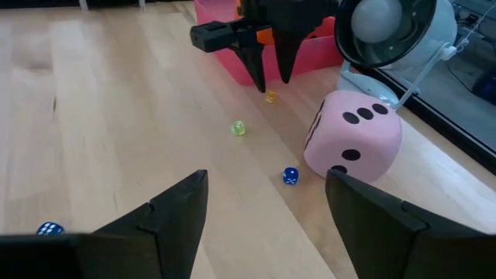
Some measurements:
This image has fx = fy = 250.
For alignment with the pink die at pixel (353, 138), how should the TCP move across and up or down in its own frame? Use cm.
Move 9.0 cm right and 2.9 cm down.

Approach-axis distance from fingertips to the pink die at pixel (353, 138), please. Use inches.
5.0 in ahead.

